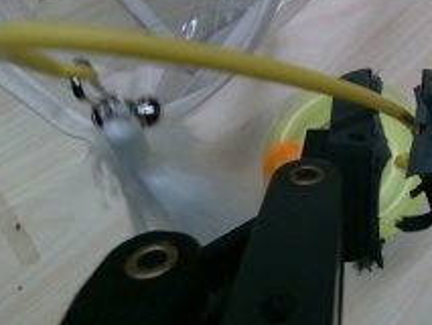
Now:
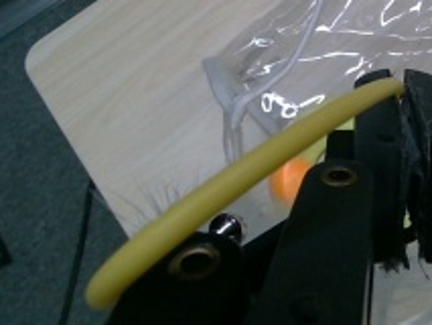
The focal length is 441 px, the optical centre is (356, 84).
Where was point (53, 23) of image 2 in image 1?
out of view
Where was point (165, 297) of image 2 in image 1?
on the gripper
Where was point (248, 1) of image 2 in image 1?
out of view
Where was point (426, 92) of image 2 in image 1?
on the gripper
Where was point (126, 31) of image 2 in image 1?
out of view
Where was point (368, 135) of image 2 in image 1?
on the gripper
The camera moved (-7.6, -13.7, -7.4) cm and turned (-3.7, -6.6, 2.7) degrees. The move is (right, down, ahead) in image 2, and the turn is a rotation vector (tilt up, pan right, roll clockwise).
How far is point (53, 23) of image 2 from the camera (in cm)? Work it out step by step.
Match in image 1: out of view, so can't triangulate
Depth by eye ≈ 113.6 cm
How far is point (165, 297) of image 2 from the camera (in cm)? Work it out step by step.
Match in image 1: it moves with the camera, so can't triangulate
Depth by eye ≈ 5.4 cm
